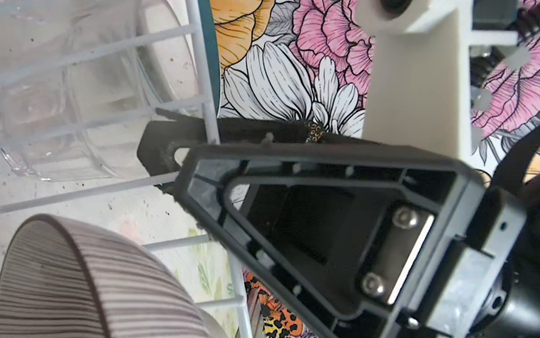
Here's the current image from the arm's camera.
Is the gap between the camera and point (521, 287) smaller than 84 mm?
no

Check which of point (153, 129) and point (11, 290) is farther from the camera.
point (153, 129)

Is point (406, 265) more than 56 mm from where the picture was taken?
yes

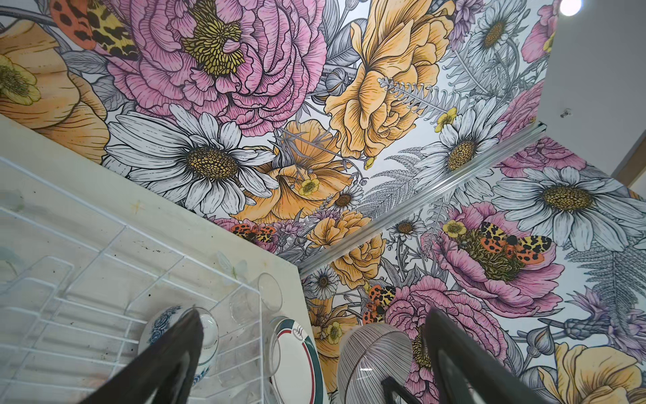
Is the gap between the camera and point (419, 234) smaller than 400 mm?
no

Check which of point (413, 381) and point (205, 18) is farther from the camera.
point (413, 381)

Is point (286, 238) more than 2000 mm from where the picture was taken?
no

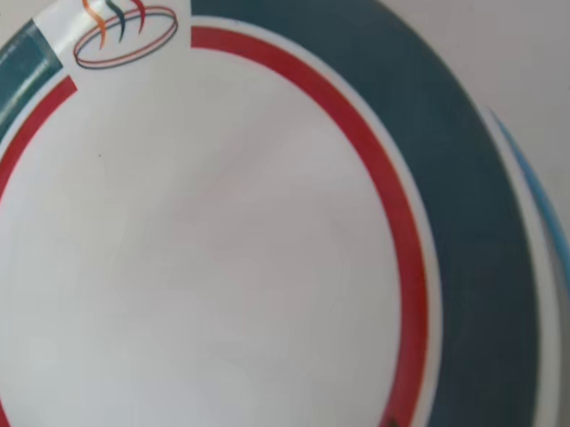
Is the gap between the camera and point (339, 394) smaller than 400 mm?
yes

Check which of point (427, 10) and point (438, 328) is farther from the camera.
point (427, 10)

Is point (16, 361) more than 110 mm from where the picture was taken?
yes

